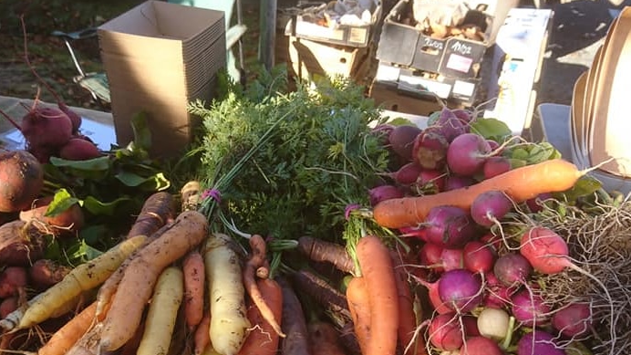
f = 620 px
Measured across, the pink radish located at 544,250 comes to 4cm.
Looking through the camera, the yellow carrot located at 71,287 is about 55cm away.
Lengthwise, the orange carrot located at 466,195 comes in at around 18cm.
